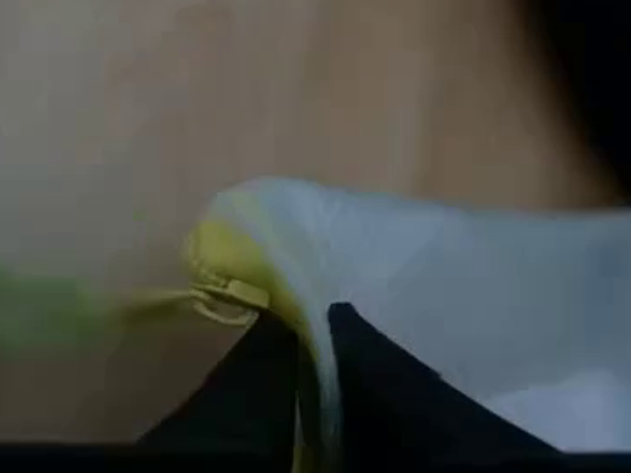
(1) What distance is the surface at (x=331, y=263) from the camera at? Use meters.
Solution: Roughly 0.134 meters.
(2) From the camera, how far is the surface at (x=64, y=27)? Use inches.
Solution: Roughly 4.3 inches.
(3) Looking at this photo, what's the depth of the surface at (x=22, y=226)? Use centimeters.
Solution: Roughly 9.6 centimeters.
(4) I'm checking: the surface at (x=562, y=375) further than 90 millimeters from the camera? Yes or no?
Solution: Yes.
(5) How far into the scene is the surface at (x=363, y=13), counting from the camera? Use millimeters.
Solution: Roughly 160 millimeters.
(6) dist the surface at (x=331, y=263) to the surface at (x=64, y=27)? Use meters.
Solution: Roughly 0.076 meters.
